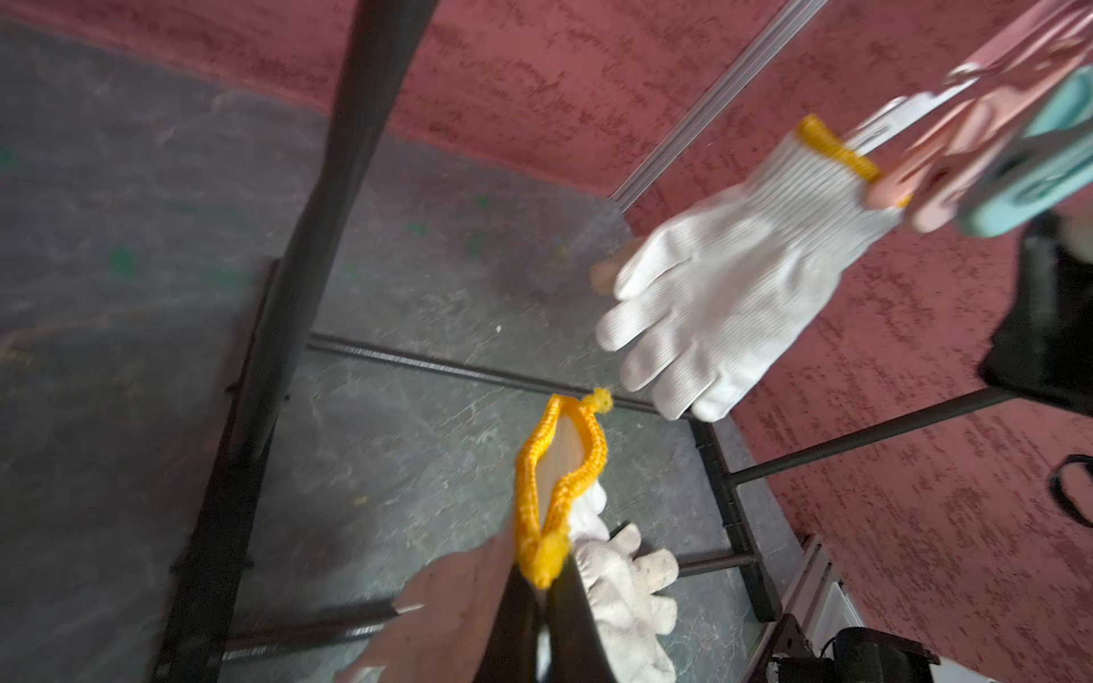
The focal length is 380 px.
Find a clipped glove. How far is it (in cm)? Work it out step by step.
Location: (730, 276)
Opposite edges: (679, 215), (806, 326)
Size in the image = √((806 − 679)² + (326 − 215)²) = 169 px
Real size ≈ 10.2 cm
Depth = focal length × real size ÷ size in the image = 380 × 10.2 ÷ 169 = 22.9 cm
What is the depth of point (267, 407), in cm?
17.1
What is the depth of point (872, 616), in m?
0.63
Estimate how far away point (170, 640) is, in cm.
18.8
